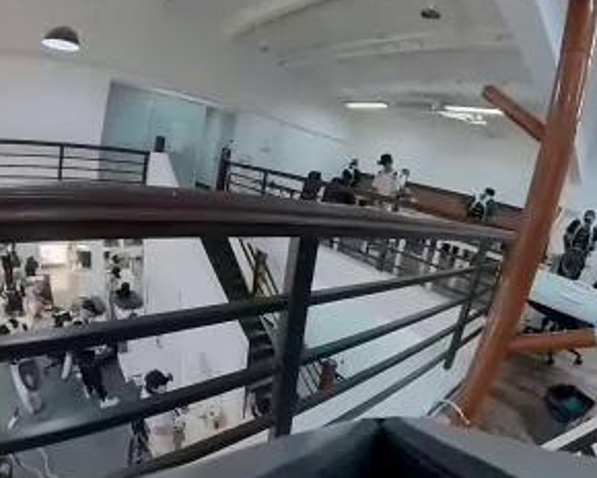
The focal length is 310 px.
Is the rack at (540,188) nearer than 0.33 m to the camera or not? Yes
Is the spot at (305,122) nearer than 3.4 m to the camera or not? No
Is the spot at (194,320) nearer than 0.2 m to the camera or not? No
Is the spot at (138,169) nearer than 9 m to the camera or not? Yes
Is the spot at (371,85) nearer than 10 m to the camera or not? Yes
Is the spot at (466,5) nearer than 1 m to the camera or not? No
